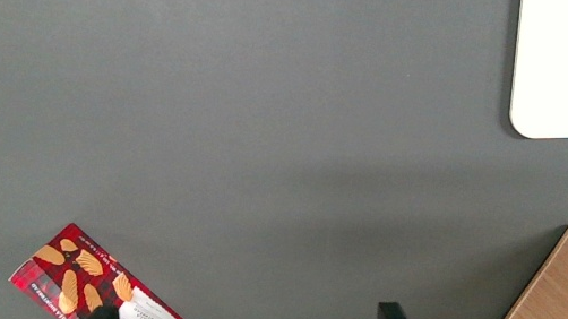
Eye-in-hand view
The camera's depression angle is 76°.
